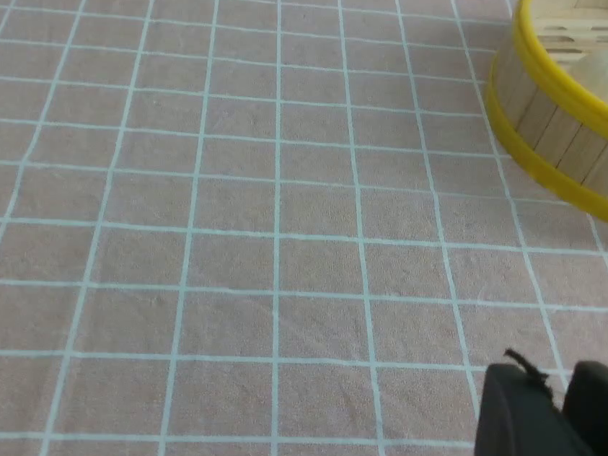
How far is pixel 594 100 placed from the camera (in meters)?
0.367

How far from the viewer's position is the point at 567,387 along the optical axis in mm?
110

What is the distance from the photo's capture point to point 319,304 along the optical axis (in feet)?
1.096

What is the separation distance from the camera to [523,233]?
15.15 inches

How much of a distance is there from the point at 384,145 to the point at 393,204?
0.053 m

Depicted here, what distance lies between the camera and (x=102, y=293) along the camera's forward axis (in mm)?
323

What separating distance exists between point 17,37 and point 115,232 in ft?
0.626

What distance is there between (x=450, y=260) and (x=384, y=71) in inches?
6.78

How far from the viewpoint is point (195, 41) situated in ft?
1.545

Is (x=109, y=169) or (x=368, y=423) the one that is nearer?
(x=368, y=423)

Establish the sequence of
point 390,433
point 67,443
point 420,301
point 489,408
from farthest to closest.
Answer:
point 420,301 > point 390,433 > point 67,443 > point 489,408

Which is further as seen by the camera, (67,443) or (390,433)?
(390,433)

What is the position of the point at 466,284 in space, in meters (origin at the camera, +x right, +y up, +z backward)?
(0.089, -0.031, -0.355)

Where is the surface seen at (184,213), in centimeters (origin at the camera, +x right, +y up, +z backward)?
(-6.7, 0.8, -36.5)

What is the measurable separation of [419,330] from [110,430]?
15.6cm

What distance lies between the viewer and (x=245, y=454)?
10.92 inches

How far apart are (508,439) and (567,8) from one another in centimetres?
47.5

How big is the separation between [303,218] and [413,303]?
0.079m

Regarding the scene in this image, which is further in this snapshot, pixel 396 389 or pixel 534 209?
pixel 534 209

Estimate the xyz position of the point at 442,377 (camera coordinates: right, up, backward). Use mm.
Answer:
(67, -73, -314)

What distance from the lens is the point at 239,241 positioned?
0.356 m

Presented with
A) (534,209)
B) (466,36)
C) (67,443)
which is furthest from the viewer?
(466,36)

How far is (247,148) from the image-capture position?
1.329ft
